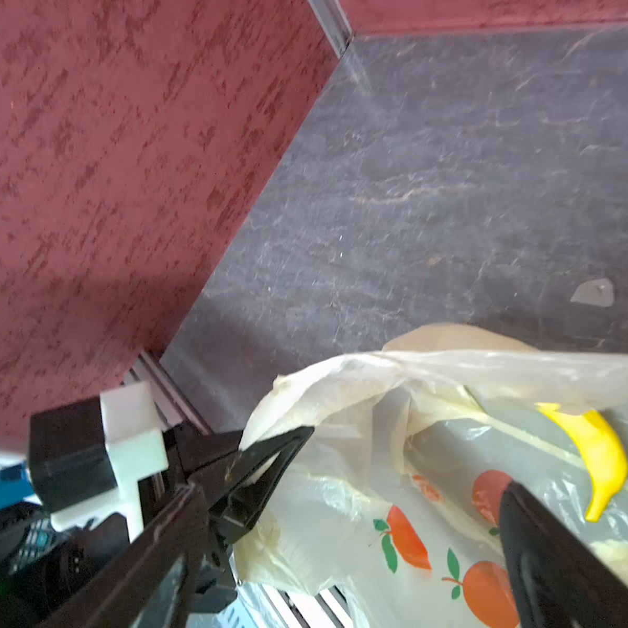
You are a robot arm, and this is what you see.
### After a left-right mirror of this image, would the yellow banana sit in the left or right half?
Left

### To slide the yellow banana toward the centre of the photo, which side of it should you push on, right or left?
Right

